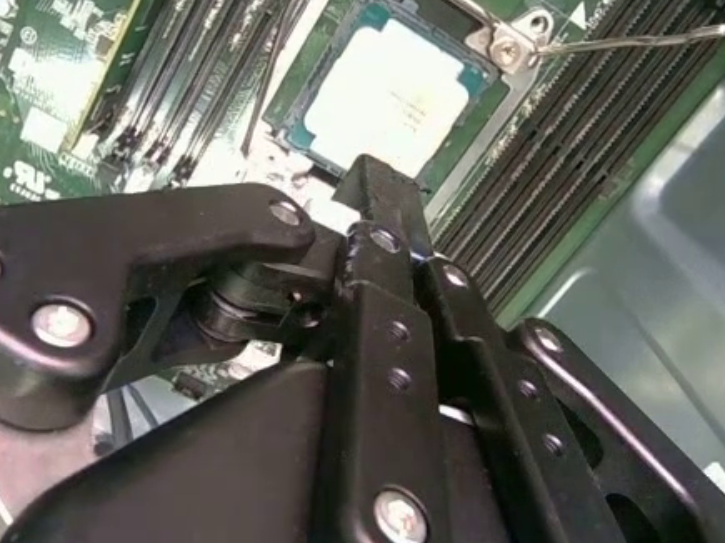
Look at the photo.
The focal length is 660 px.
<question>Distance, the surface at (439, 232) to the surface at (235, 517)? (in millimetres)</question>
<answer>190 mm</answer>
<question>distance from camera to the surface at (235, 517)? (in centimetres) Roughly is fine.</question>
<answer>6 cm</answer>
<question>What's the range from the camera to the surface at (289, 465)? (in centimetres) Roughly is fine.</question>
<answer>7 cm</answer>
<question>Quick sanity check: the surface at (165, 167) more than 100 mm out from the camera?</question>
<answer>yep</answer>
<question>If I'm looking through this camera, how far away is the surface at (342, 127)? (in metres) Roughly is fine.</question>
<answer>0.22 m</answer>
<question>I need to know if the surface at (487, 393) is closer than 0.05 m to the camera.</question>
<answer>nope</answer>
